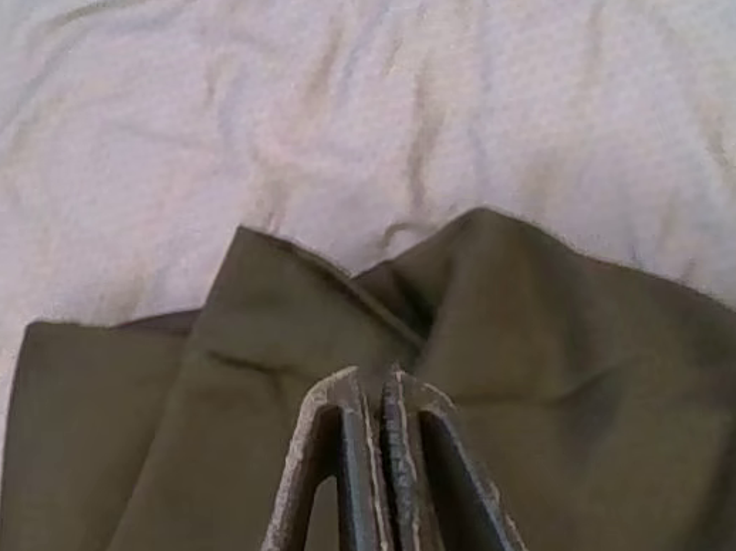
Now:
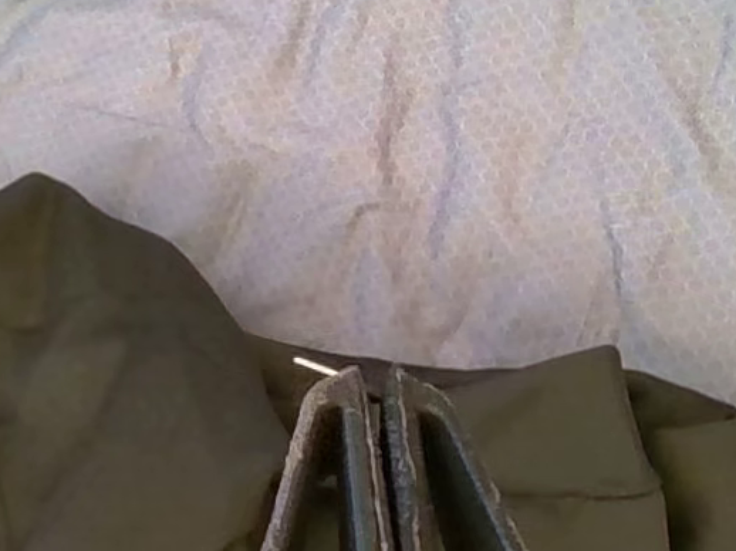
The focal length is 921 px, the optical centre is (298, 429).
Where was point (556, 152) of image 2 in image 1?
[582, 176]
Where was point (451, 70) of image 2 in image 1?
[480, 96]
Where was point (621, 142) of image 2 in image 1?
[646, 168]
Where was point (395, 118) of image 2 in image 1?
[425, 141]
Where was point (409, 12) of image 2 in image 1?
[440, 39]
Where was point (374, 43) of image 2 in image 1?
[405, 69]
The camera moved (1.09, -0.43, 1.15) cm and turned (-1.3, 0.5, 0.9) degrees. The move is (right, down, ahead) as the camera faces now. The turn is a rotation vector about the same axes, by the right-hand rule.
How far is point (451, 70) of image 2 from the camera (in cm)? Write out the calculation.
Match in image 1: (480, 96)
Lens distortion: small
With the camera's turn undone = (480, 96) rotated by (1.3, -0.5, -0.9) degrees = (468, 70)
Parallax in x = 468 - 451 = 17 px
Pixels from centre = 468 - 298 = 170 px
Depth = (focal length * move right - pixels from centre * move ahead) / parallax = (921 * 1.09 - 170 * 1.15) / 17 = (1003.89 - 195.5) / 17 = 808.39 / 17 = 47.6 cm
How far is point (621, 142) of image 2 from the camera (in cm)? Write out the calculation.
Match in image 1: (646, 168)
Lens distortion: small
With the camera's turn undone = (646, 168) rotated by (1.3, -0.5, -0.9) degrees = (635, 141)
Parallax in x = 635 - 621 = 14 px
Pixels from centre = 635 - 298 = 337 px
Depth = (focal length * move right - pixels from centre * move ahead) / parallax = (921 * 1.09 - 337 * 1.15) / 14 = (1003.89 - 387.55) / 14 = 616.34 / 14 = 44.0 cm
